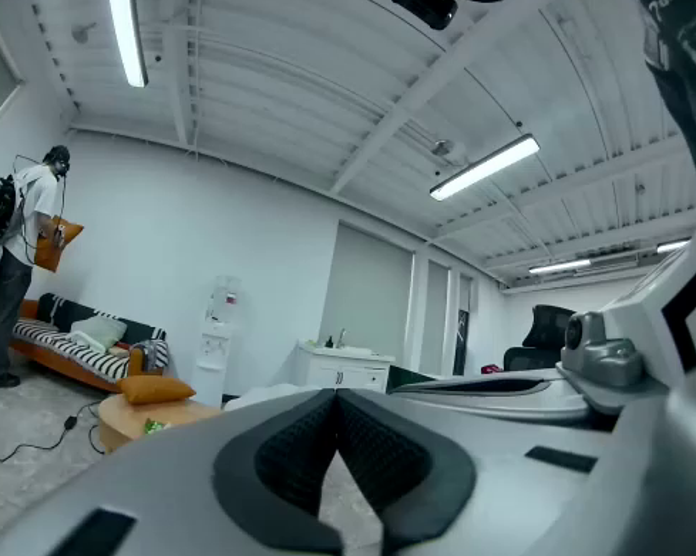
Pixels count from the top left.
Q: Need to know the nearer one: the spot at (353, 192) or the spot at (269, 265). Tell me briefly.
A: It looks like the spot at (269, 265) is nearer.
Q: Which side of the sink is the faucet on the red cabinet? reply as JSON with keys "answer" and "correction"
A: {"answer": null, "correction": "The cabinet under the faucet is white, not red."}
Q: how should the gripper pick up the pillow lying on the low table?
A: Pinch a corner or edge of the fabric and lift gently, since it's soft and will deform.
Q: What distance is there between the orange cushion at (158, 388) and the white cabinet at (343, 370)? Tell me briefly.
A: Roughly 1.60 m in a straight line.
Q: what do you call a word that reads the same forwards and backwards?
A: It's called a palindrome, like "level".
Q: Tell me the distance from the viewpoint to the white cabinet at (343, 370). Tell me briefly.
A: 2.01 m from the camera.
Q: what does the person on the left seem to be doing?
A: They seem to be handling or moving a cushion near the sofa, probably tidying up.
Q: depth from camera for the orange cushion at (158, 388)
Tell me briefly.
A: It's about 0.69 m away.
